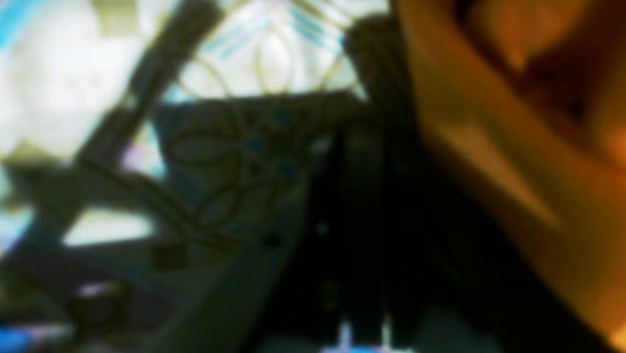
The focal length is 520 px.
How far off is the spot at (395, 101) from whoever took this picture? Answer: 10.6 centimetres.
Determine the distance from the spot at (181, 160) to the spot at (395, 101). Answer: 4.4 centimetres.
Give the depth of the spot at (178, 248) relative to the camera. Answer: 11.6 centimetres.
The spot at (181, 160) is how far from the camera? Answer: 10.7 centimetres.
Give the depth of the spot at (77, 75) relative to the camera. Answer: 9.6 centimetres.
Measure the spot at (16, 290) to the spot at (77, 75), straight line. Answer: 5.1 centimetres.
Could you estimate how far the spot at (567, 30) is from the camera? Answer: 9.0 centimetres.
